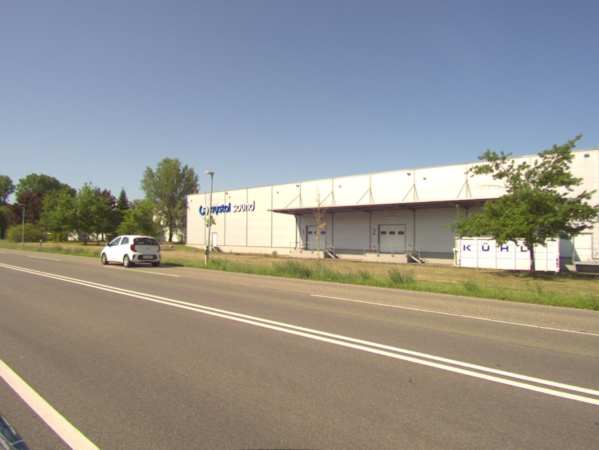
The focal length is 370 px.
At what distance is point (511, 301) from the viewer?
947cm

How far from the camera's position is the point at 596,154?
2988cm

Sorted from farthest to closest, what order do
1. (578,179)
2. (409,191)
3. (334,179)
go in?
(334,179) → (409,191) → (578,179)

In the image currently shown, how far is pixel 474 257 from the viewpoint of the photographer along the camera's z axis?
29210mm

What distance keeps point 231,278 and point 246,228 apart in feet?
135

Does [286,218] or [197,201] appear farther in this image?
[197,201]

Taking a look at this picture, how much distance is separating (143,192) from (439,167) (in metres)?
57.9

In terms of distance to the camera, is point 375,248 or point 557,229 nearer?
point 557,229

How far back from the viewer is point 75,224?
49.1 metres

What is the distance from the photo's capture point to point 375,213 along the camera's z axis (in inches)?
1631

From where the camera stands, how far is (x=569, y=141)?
51.4ft

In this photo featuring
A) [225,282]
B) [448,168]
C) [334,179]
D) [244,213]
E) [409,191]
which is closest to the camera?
[225,282]

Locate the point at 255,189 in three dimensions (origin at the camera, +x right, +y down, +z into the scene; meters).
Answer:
(-6.35, -4.95, 53.40)

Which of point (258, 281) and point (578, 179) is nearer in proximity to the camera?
point (258, 281)

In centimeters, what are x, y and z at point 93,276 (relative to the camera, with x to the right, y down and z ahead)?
(-712, 173, 1257)

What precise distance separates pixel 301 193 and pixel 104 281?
38.0 m

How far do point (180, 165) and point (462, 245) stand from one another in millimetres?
63244

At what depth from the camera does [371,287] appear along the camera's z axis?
11.9 m

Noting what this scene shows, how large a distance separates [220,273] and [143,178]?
6790 centimetres

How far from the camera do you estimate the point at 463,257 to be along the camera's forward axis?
29460 millimetres

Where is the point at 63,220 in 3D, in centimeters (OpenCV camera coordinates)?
(-2995, -58, 4604)

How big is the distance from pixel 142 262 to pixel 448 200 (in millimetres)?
29928

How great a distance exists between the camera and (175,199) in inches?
3041
